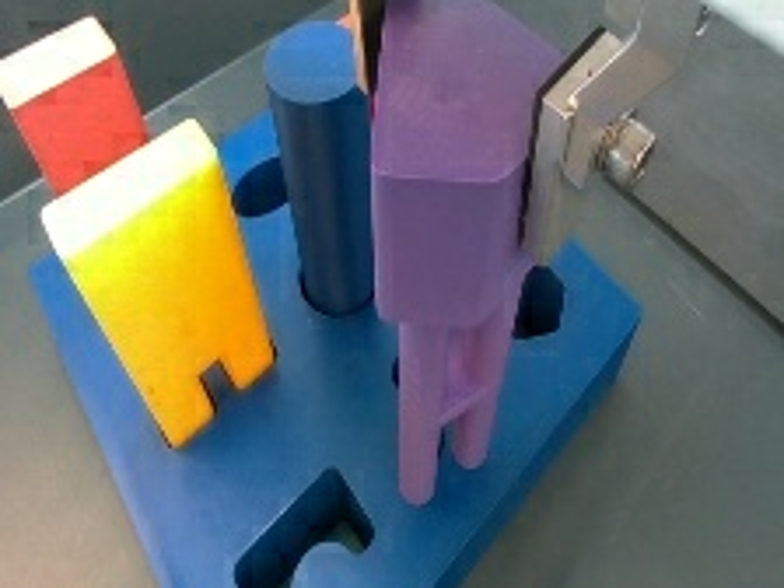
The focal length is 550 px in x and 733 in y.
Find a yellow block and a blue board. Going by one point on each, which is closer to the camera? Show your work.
Yellow block: at (152, 243), depth ~ 18.2 cm
Blue board: at (285, 467), depth ~ 23.6 cm
Compare the depths: 18.2 < 23.6
Closer to the camera: yellow block
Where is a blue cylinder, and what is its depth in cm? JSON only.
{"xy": [323, 120], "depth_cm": 20.5}
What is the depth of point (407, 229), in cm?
11.6
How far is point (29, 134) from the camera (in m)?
0.202
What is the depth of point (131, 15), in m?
0.390
